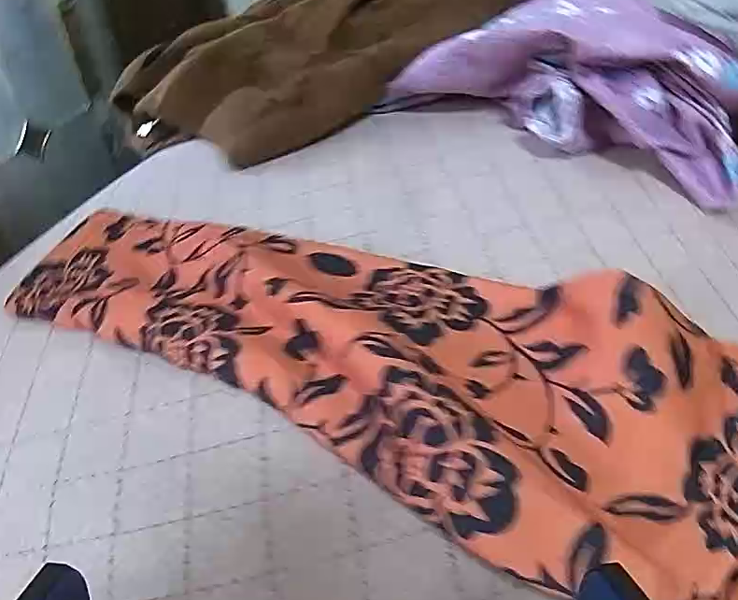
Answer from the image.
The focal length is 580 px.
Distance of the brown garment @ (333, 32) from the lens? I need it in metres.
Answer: The depth is 0.49 metres.
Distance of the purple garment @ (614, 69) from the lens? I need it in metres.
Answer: The depth is 0.38 metres.
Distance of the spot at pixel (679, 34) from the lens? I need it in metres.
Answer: The depth is 0.36 metres.
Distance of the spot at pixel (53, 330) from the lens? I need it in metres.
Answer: The depth is 0.34 metres.
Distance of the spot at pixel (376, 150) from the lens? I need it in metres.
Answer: The depth is 0.46 metres.
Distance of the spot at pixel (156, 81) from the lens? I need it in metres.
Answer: The depth is 0.58 metres.
